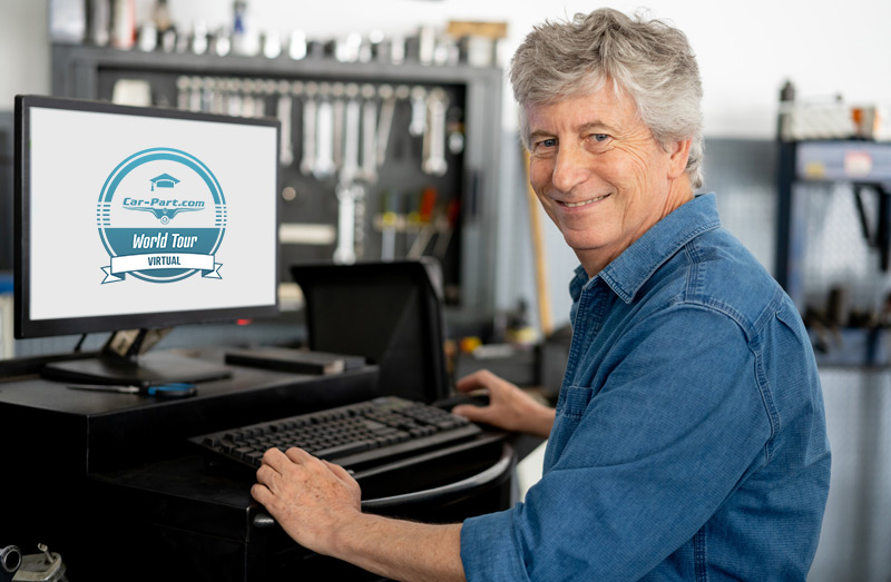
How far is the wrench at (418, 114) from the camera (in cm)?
367.4
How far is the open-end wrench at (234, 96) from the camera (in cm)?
359.6
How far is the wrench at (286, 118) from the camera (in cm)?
365.4
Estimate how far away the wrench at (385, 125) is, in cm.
370.6
